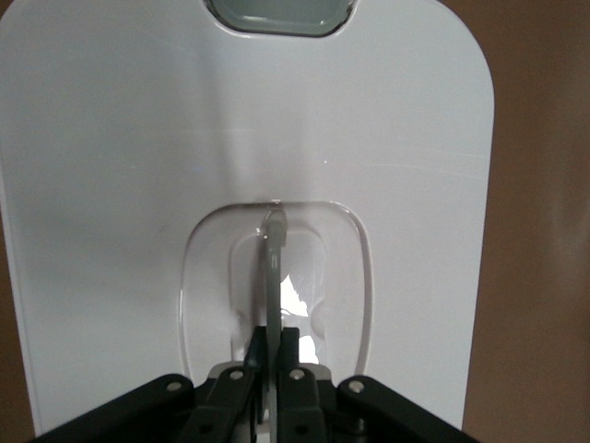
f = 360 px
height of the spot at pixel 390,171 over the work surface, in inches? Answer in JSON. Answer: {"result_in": 6.5}
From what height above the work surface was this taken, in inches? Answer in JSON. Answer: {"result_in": 13.2}
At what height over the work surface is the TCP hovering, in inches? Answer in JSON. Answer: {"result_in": 7.3}
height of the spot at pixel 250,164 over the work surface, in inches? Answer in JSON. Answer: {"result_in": 6.5}
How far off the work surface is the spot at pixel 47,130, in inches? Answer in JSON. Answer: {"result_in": 6.5}
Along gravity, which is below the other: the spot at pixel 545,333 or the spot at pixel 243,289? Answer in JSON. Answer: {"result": "spot at pixel 545,333"}
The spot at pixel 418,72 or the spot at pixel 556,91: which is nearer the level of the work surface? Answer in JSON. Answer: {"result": "spot at pixel 556,91"}
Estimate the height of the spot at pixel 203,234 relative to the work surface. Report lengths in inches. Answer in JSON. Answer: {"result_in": 6.5}
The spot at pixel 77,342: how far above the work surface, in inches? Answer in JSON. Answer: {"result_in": 6.4}
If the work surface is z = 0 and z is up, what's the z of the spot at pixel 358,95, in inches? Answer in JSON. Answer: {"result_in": 6.6}
